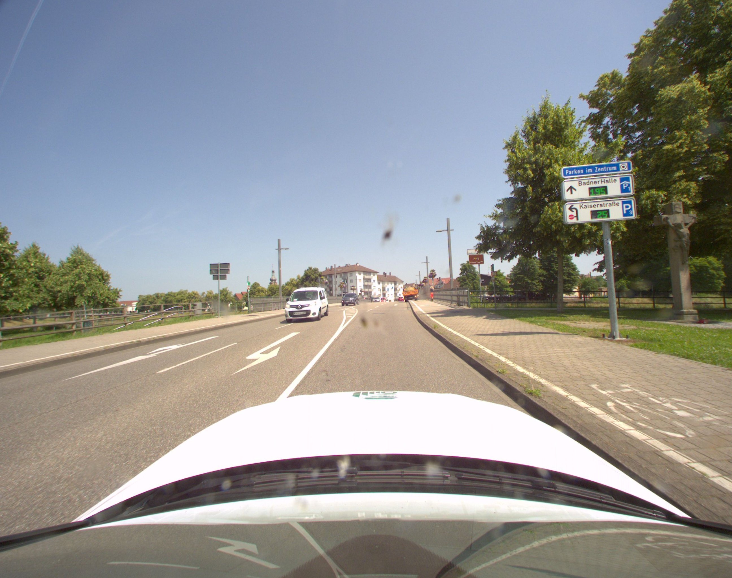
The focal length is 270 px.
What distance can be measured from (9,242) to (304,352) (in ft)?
36.6

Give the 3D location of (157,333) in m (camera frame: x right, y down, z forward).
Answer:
(-8.62, 1.85, 11.05)

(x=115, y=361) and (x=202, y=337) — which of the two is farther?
(x=202, y=337)

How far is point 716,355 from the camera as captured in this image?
451 centimetres

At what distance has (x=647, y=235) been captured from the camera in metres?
11.2

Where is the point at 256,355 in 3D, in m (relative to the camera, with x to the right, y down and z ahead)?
(-2.70, 1.57, 6.44)

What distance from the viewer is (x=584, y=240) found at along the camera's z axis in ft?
31.9

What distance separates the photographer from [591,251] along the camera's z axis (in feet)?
36.5

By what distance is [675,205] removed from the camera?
931 cm

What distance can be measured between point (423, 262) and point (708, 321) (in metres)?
36.3

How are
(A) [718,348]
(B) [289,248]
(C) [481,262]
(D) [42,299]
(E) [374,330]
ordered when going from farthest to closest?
1. (D) [42,299]
2. (B) [289,248]
3. (C) [481,262]
4. (E) [374,330]
5. (A) [718,348]

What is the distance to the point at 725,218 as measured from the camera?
381 inches

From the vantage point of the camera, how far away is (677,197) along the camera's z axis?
971cm

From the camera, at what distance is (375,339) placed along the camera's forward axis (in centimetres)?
824

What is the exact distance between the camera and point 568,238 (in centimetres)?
978

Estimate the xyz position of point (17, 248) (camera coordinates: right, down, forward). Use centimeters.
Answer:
(-1255, -136, 971)

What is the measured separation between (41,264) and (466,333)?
612 inches

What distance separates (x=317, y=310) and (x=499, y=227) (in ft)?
33.0

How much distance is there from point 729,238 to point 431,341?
38.3 ft

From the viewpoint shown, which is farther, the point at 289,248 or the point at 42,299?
the point at 42,299

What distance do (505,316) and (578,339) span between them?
472 centimetres

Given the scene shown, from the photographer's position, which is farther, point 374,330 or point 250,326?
point 250,326

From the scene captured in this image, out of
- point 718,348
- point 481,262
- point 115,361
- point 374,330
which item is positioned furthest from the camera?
point 481,262
